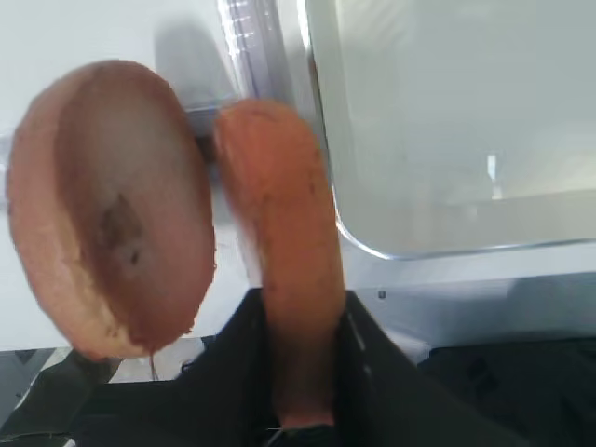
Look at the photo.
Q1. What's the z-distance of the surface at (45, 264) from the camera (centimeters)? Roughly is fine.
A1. 11

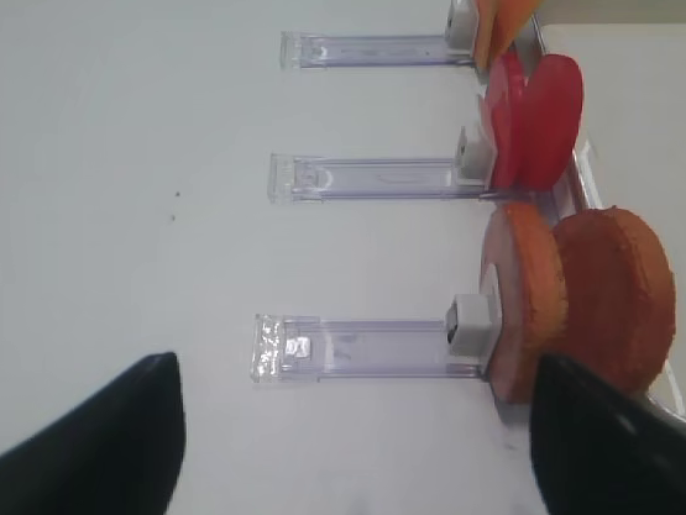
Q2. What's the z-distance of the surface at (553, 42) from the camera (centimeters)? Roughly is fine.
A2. 49

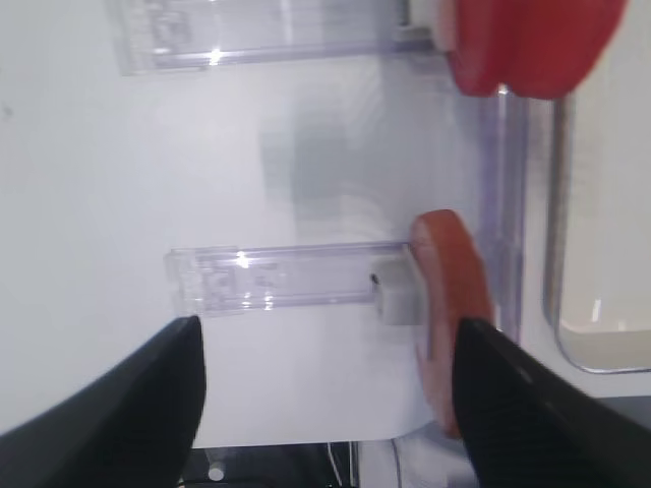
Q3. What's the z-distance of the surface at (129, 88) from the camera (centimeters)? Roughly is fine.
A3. 24

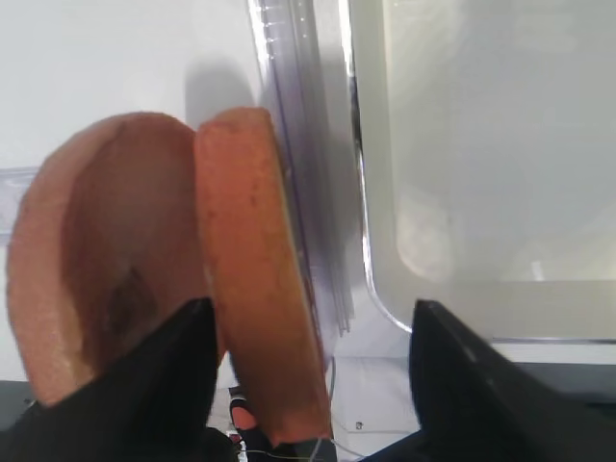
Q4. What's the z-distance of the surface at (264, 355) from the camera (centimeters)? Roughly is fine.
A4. 10

